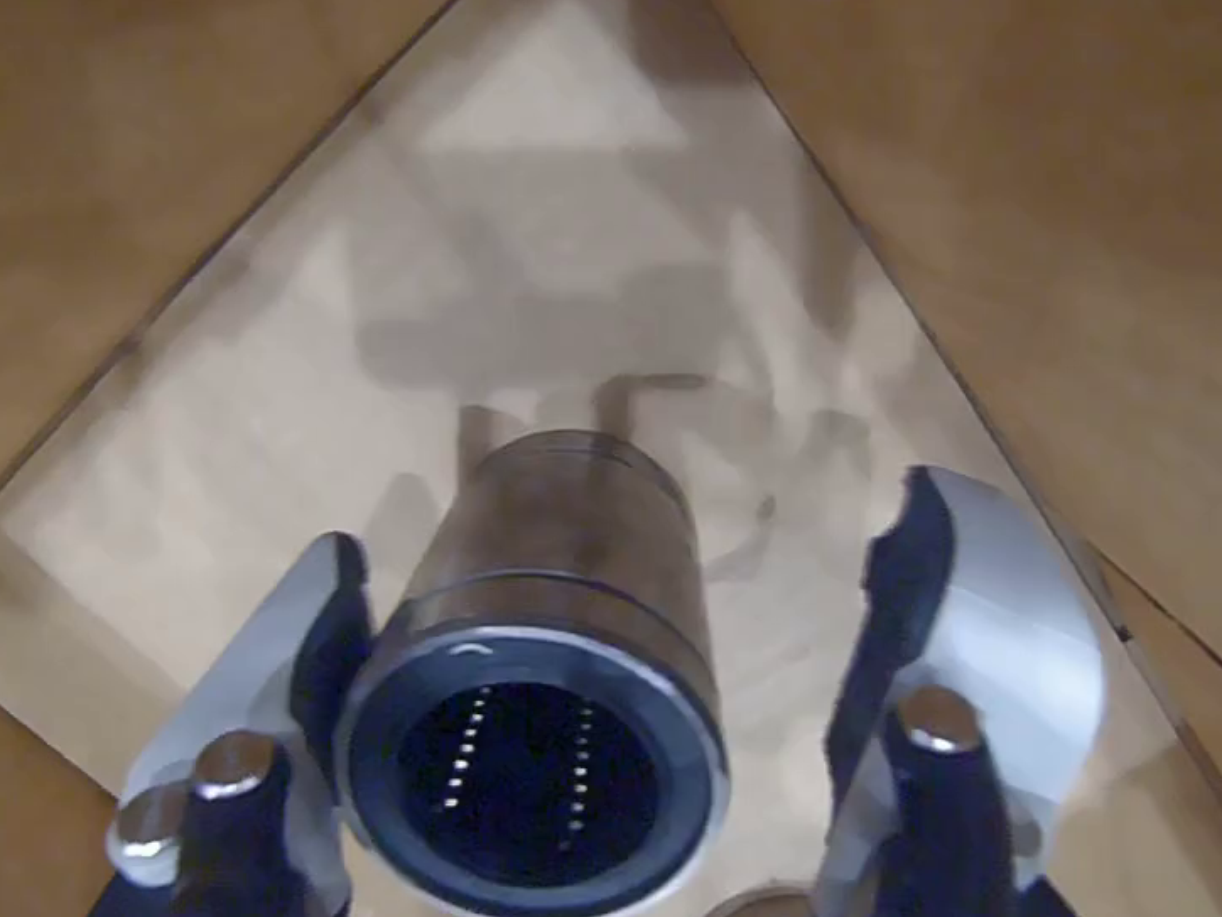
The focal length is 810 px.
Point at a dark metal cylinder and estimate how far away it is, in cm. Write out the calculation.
Pixel: (515, 664)
Edge pixels: (403, 599), (726, 779)
Size in pixels = sqrt((726 - 403)^2 + (779 - 599)^2) = 370 px
Real size: about 4.5 cm
Distance from the camera = focal length * real size / size in pixels = 810 * 4.5 / 370 = 9.9 cm
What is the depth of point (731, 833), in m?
0.191
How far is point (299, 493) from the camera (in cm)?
15.8
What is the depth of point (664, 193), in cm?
13.1
